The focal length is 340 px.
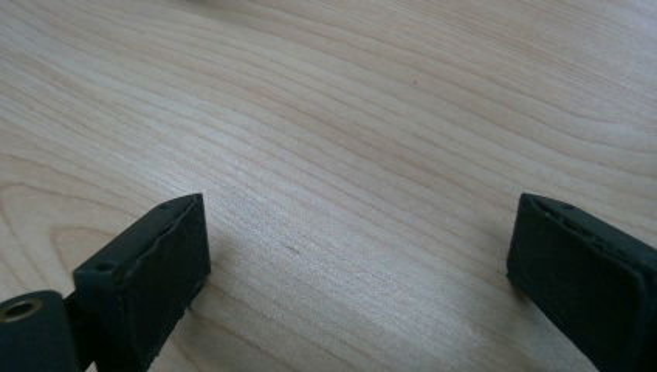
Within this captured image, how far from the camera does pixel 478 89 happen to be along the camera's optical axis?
4.95 inches

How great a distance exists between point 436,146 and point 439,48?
0.155 ft

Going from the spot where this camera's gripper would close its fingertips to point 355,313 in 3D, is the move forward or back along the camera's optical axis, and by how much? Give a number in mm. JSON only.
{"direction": "back", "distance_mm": 21}

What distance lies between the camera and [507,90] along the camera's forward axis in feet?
0.410

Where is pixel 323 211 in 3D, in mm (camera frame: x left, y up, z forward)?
(1, -8, 105)

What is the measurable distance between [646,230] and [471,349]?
0.066m

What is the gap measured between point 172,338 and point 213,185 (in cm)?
4.6

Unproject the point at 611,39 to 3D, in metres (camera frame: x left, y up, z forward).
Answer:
(-0.115, 0.059, 0.136)

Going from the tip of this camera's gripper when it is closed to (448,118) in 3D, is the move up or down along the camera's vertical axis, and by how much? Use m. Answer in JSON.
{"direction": "up", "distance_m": 0.030}

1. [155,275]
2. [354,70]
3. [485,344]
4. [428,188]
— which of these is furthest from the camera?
[354,70]

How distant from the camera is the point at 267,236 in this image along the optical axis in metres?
0.102

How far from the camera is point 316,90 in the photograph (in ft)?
0.416

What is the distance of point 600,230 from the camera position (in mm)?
64

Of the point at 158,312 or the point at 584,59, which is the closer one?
the point at 158,312

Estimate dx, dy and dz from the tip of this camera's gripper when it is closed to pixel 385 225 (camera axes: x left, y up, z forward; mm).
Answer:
(-9, -6, -10)

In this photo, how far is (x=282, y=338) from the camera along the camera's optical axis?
0.089 m

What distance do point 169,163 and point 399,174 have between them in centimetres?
7.7

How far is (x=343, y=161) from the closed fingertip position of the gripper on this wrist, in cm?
1.5

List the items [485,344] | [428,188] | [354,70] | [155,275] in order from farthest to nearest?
[354,70], [428,188], [485,344], [155,275]

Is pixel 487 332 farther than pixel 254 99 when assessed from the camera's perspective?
No

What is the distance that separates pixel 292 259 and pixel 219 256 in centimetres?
2.2

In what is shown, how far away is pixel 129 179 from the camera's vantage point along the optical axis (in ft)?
0.366

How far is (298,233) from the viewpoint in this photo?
0.102 meters

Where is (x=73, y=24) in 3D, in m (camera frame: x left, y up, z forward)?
(0.111, 0.071, 0.146)

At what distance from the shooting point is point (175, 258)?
0.230ft

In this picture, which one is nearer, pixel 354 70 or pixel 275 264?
pixel 275 264

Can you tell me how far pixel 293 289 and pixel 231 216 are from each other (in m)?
0.030
